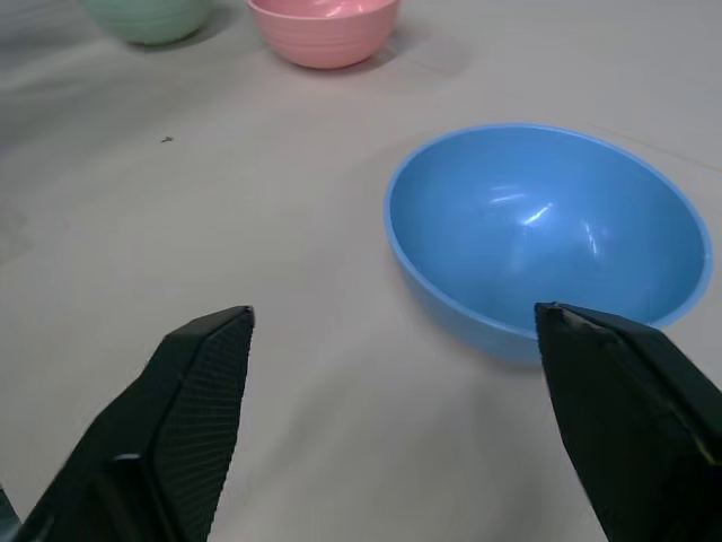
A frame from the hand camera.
[INFO] straight-line distance pixel <596, 322> to pixel <375, 73> (mm): 360
[INFO] 3D dist pixel <601, 143> to pixel <45, 252> (mm): 318
[INFO] pixel <45, 252> compared to pixel <618, 523>, nearer: pixel <618, 523>
[INFO] extra depth of pixel <375, 73> over pixel <596, 322> (mm): 310
[INFO] front-most of pixel <572, 201>, pixel <436, 440>: pixel <436, 440>
